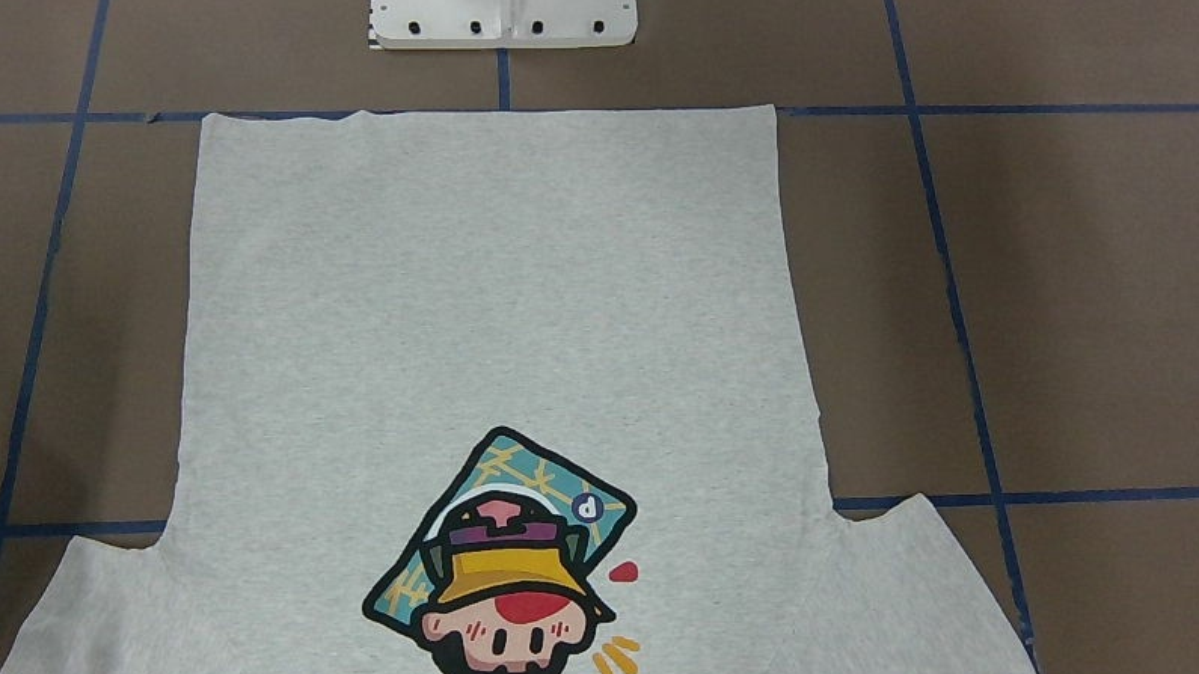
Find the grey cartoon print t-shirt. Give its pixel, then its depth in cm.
(502, 555), 81.6 cm
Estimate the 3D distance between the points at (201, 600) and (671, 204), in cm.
52.6
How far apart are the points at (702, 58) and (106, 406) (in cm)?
64.4
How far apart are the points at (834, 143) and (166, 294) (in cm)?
63.3
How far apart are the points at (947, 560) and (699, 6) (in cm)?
60.3
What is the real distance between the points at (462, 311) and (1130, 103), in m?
0.703
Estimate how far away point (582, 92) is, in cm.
101.6
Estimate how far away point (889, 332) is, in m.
0.920
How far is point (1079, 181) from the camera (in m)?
1.004
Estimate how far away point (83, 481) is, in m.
0.831
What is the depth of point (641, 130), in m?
0.990
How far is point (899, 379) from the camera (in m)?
0.900
